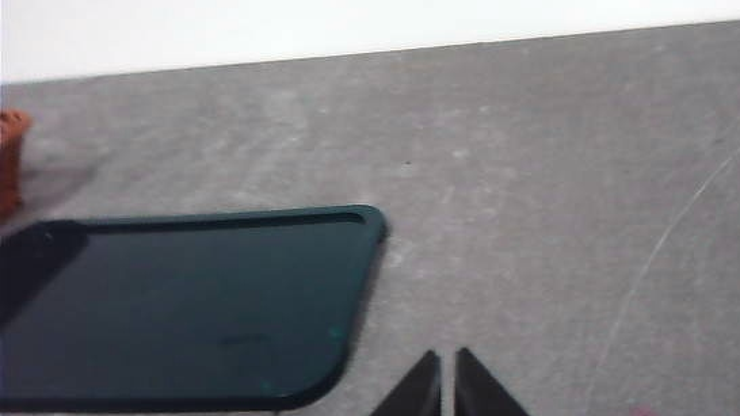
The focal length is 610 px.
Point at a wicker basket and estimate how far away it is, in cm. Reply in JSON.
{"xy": [14, 122], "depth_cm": 45.4}
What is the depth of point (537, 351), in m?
0.28
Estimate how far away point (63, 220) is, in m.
0.44
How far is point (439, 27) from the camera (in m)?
0.68
